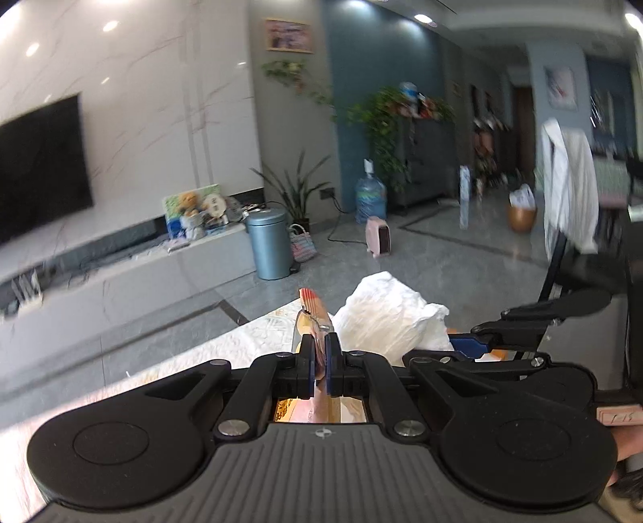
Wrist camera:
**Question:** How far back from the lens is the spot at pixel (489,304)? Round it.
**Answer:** Roughly 53 inches from the viewpoint.

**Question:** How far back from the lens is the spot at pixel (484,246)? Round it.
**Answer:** Roughly 79 inches from the viewpoint.

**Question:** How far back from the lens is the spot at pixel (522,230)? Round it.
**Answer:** Roughly 85 inches from the viewpoint.

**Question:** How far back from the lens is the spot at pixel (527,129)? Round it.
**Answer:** Roughly 162 inches from the viewpoint.

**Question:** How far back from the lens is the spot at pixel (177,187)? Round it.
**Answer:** Roughly 68 inches from the viewpoint.

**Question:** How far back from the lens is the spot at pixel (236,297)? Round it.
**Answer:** Roughly 67 inches from the viewpoint.

